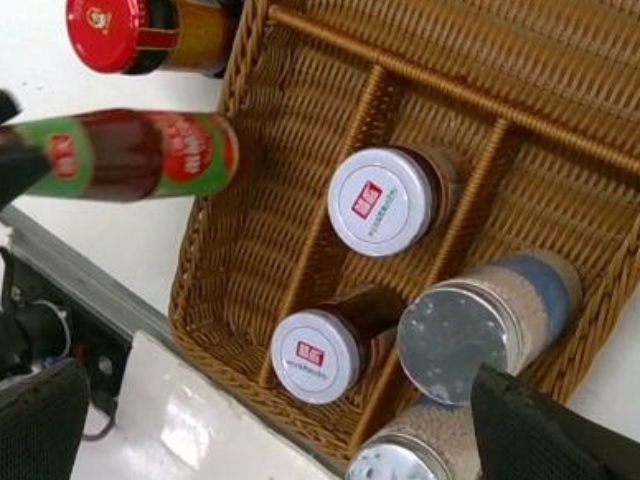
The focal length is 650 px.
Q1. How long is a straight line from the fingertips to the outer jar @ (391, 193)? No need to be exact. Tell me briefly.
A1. Close to 0.23 m.

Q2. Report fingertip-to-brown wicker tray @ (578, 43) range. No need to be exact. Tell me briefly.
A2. Roughly 0.33 m.

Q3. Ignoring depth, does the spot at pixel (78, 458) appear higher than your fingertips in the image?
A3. No.

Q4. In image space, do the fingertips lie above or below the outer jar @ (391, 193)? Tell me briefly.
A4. In the photo, the fingertips are below the outer jar @ (391, 193).

